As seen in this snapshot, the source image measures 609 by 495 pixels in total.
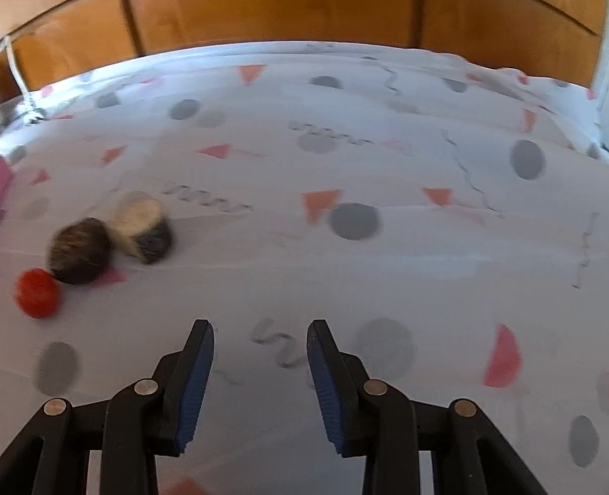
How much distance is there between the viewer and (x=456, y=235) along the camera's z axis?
176mm

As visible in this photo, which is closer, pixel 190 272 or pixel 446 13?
pixel 190 272

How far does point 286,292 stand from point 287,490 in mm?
93

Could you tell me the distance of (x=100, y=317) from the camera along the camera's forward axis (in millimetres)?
136

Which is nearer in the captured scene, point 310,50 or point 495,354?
point 495,354

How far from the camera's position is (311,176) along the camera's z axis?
20.9 cm

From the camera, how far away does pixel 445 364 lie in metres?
0.129

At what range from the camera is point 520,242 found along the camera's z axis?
6.81 inches

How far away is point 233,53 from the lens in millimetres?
331

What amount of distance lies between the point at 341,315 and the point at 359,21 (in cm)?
37.4

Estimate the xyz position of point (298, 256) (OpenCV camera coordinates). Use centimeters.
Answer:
(-0.3, 0.5, 16.7)

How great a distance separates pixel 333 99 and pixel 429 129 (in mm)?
94

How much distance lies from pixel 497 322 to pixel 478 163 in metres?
0.131

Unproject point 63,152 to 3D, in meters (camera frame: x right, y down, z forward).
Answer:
(-0.243, -0.099, 0.236)

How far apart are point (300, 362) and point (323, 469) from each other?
5.0 centimetres

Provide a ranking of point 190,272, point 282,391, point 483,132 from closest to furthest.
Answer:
point 282,391, point 190,272, point 483,132

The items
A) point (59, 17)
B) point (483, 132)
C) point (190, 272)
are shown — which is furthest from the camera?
point (59, 17)

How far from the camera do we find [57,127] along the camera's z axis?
0.245 metres

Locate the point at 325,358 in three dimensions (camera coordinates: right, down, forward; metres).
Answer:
(0.007, 0.034, 0.091)

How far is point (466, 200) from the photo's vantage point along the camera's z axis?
198 millimetres

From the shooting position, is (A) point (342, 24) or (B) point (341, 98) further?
(A) point (342, 24)

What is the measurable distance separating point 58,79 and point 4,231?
35.6 centimetres

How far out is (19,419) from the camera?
0.293ft
